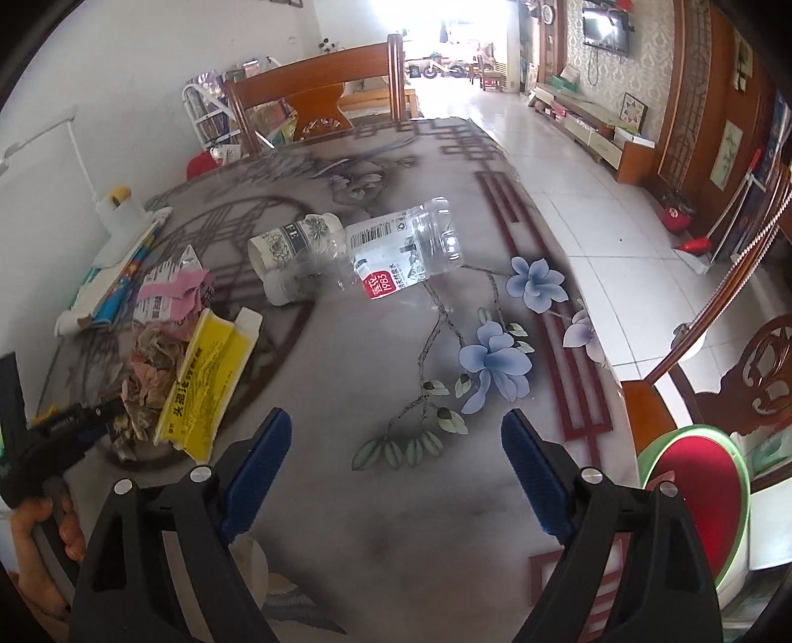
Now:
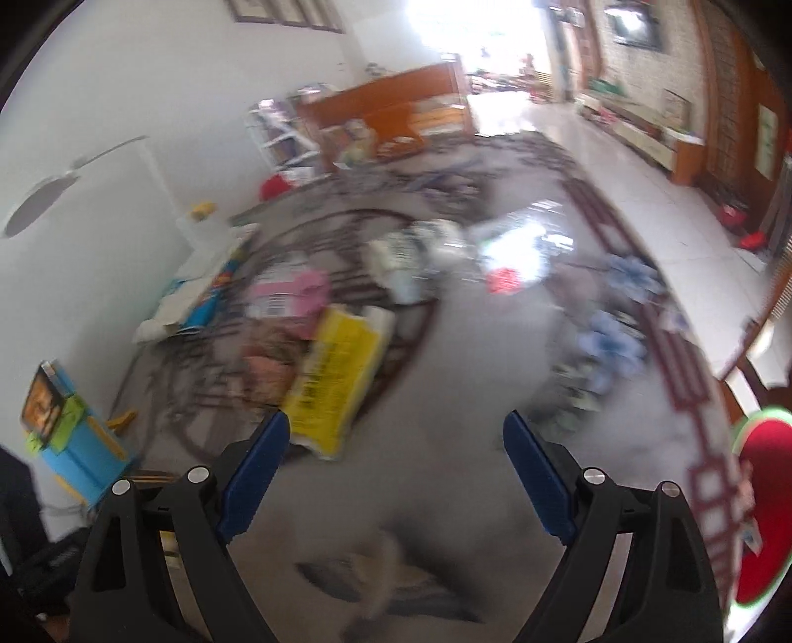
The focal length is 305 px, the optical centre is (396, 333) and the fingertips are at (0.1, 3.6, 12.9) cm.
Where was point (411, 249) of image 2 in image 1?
[288, 247]
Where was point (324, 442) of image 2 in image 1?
[194, 450]
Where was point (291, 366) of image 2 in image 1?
[170, 371]
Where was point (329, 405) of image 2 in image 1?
[196, 413]
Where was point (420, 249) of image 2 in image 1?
[297, 247]
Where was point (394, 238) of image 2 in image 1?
[276, 234]
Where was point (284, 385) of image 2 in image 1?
[163, 390]
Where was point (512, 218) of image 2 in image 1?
[405, 214]
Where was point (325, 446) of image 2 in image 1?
[195, 454]
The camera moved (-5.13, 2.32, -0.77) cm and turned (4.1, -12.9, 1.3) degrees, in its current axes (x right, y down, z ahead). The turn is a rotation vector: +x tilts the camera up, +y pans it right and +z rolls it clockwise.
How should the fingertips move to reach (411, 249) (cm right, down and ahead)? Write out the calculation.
In image 1: (288, 247)
Lens distortion: too large to triangulate
Depth ≈ 28.2 cm
Right of the camera ≈ 1.4 cm
Down from the camera ≈ -8.0 cm
Offset = (right, down, depth) - fingertips = (1.4, -8.0, 28.2) - (0.1, 3.6, 12.9) = (1.3, -11.6, 15.3) cm
Between the fingers? no
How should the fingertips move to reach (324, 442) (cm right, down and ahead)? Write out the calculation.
In image 1: (194, 450)
Lens distortion: too large to triangulate
Depth ≈ 21.2 cm
Right of the camera ≈ -5.3 cm
Down from the camera ≈ 8.1 cm
Offset = (right, down, depth) - fingertips = (-5.3, 8.1, 21.2) - (0.1, 3.6, 12.9) = (-5.4, 4.5, 8.3) cm
Between the fingers? no
